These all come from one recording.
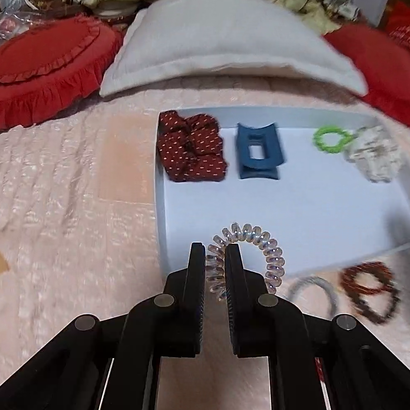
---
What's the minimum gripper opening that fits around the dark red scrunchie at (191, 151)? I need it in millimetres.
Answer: approximately 70 millimetres
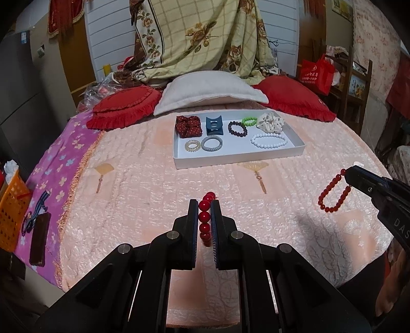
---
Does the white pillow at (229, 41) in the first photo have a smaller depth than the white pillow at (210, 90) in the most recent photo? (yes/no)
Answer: yes
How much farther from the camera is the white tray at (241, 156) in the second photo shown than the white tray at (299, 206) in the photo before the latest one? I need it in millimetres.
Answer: 80 millimetres
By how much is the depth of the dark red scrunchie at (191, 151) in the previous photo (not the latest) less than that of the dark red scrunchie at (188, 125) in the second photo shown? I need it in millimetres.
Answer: 178 millimetres
